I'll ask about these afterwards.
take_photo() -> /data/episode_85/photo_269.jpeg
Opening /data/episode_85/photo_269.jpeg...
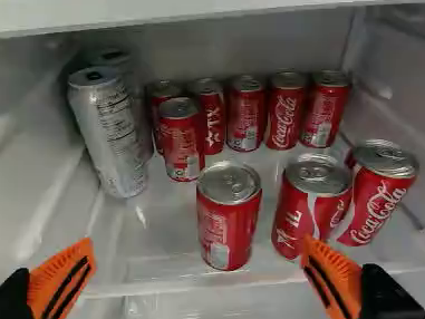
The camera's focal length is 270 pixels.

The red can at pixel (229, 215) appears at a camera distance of 0.213 m.
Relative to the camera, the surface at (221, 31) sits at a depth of 0.380 m.
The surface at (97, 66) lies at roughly 0.311 m from the camera.
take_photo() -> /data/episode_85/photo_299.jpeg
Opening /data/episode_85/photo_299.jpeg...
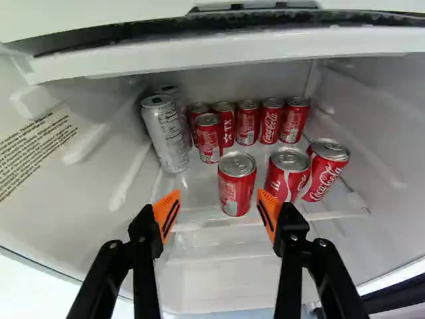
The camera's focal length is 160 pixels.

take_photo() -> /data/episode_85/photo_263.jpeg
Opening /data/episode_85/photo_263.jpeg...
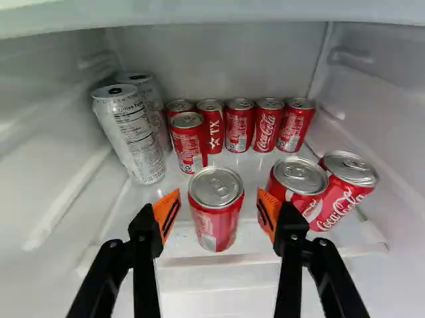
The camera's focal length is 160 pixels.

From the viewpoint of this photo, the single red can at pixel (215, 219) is 0.146 m away.
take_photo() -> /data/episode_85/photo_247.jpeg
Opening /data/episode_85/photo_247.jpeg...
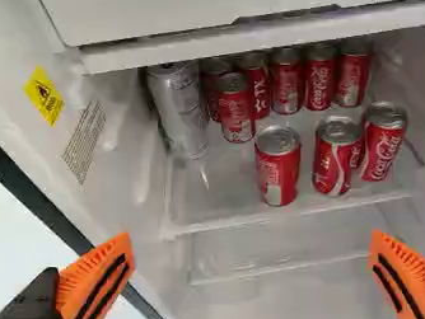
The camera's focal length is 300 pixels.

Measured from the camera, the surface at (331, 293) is 0.653 m away.
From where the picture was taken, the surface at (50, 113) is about 0.226 m away.
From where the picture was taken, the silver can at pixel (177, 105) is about 0.433 m away.
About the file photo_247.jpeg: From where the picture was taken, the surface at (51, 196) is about 0.231 m away.
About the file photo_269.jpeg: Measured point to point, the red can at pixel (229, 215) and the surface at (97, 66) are 0.232 m apart.
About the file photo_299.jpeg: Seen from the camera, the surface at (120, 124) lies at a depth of 0.236 m.
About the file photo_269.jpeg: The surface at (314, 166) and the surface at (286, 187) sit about 0.030 m from each other.
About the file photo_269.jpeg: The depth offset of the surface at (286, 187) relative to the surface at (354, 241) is -0.045 m.
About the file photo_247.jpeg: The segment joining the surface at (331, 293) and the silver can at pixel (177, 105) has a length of 0.544 m.
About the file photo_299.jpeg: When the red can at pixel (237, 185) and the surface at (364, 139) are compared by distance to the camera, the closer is the red can at pixel (237, 185).
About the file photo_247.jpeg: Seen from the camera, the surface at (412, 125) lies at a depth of 0.430 m.
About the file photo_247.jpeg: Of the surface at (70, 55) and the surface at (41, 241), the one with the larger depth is the surface at (41, 241).
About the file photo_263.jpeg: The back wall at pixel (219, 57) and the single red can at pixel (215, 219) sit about 0.279 m from each other.
